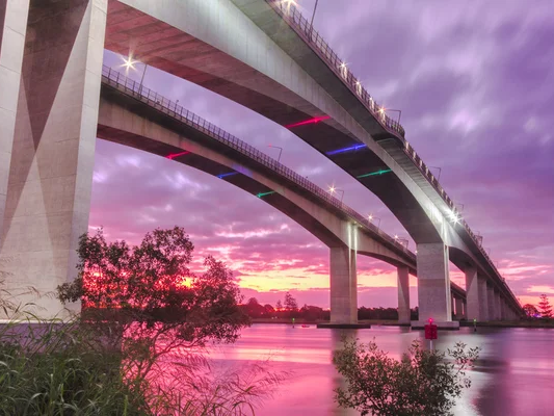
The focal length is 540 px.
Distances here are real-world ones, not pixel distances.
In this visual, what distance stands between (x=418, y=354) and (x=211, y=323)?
451 centimetres

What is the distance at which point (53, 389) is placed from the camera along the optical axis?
4.90m

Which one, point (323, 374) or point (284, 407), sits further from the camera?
point (323, 374)

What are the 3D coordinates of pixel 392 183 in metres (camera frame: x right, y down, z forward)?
(9.90, -2.09, 46.18)

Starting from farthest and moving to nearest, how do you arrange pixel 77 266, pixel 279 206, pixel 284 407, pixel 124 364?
pixel 279 206 → pixel 77 266 → pixel 284 407 → pixel 124 364

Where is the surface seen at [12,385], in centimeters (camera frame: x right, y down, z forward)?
(-248, 167, 516)

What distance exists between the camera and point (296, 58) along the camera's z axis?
28264mm

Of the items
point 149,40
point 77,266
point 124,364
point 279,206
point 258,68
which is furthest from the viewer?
point 279,206

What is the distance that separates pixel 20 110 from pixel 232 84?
1067cm

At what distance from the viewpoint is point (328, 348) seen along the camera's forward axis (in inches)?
1121

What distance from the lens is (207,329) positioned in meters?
11.5

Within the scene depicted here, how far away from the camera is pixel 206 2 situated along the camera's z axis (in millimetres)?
21261

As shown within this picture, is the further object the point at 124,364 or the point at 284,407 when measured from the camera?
the point at 284,407

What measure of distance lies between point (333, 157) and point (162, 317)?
96.2 feet

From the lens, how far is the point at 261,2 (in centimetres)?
2376

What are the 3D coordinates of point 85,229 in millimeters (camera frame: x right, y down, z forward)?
(-5441, 607, 15550)

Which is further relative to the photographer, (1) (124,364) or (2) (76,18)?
(2) (76,18)

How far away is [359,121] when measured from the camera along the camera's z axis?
37.0m

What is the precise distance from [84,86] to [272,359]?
12.4 m

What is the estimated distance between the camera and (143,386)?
19.1 ft

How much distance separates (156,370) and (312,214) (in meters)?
56.3

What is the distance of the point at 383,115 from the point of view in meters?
38.9

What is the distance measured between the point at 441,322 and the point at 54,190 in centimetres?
5081
